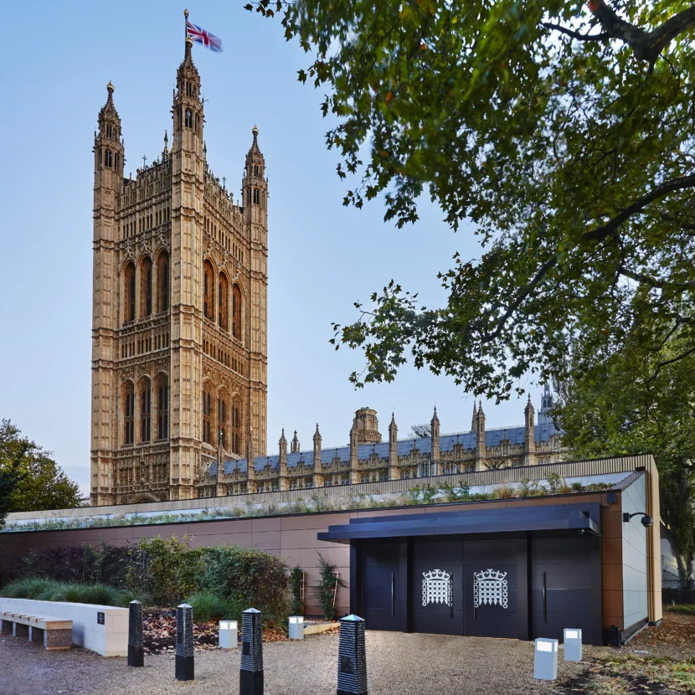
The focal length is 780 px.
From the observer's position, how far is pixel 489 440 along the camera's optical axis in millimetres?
62006

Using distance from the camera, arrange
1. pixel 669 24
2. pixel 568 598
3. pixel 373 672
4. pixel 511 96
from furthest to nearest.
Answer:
pixel 568 598
pixel 373 672
pixel 511 96
pixel 669 24

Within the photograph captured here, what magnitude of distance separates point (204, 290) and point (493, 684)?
237 ft

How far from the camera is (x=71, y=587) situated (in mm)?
18311

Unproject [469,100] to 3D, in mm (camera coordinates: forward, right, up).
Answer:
(7047, 1104, 2233)

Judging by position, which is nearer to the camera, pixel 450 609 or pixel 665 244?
pixel 665 244

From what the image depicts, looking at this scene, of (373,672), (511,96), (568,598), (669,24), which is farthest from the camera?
(568,598)

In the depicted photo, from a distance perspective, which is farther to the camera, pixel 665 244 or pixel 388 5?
pixel 665 244

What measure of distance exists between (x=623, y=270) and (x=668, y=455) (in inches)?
710

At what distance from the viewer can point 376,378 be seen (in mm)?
10947

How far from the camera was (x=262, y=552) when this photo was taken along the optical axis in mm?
19371

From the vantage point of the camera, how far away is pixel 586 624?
14.9 m

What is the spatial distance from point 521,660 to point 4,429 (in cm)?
4626

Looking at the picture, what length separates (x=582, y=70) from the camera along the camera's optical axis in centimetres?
921

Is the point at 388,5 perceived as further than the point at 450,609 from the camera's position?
No

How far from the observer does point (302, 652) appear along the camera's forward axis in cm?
1395

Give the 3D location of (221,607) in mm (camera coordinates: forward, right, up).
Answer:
(17372, -2820, -5820)

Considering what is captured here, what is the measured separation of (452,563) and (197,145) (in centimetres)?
6797

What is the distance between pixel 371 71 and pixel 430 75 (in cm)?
72

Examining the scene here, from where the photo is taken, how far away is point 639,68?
350 inches

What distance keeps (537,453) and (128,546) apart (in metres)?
36.2

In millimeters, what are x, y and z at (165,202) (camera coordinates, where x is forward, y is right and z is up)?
(79466, -18554, 14796)

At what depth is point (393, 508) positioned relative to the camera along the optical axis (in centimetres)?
1865
